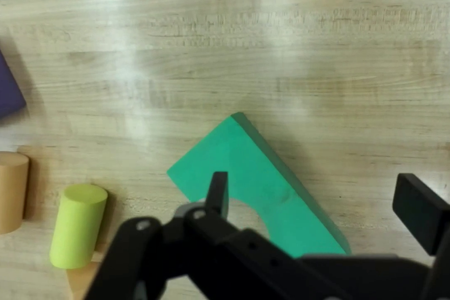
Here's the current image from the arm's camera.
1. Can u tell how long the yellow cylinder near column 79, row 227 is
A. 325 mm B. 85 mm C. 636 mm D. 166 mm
B.
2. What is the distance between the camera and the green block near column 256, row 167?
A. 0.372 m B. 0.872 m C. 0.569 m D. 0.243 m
D.
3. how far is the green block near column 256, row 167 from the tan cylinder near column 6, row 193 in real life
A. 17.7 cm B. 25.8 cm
B.
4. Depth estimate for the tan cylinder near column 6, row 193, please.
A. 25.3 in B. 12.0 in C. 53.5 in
B.
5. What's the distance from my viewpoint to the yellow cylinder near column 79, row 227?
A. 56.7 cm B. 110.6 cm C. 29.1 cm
C.
